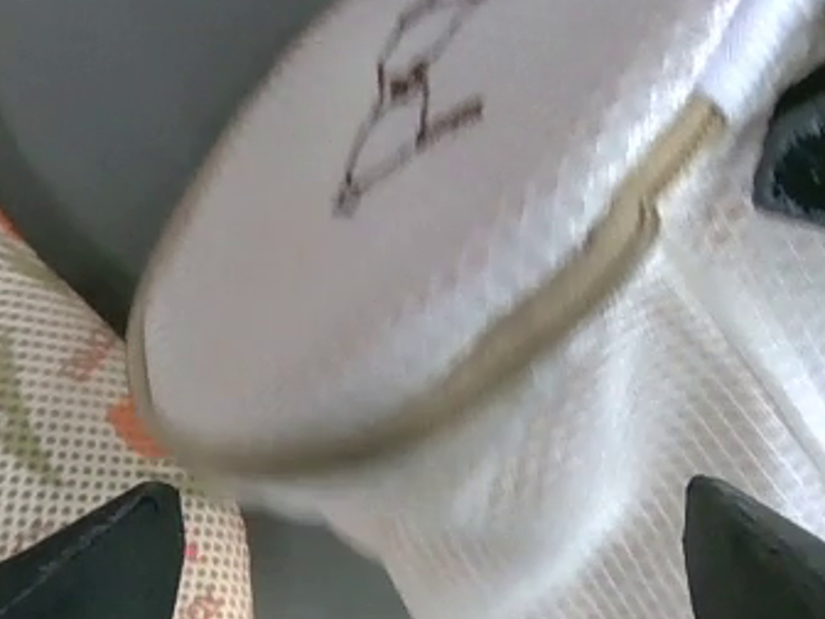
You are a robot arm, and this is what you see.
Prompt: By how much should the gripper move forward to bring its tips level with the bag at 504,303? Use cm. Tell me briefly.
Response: 1.4cm in the pointing direction.

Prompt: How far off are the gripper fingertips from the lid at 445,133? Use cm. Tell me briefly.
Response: Around 6.2cm, I'd say.

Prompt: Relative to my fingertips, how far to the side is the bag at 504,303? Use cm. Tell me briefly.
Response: 1.1cm to the right to line up with the bag at 504,303.

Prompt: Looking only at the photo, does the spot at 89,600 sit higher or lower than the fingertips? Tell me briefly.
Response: The spot at 89,600 is lower in the photo.

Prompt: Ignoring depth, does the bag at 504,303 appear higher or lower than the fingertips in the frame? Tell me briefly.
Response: In the frame, the bag at 504,303 appears higher than the fingertips.

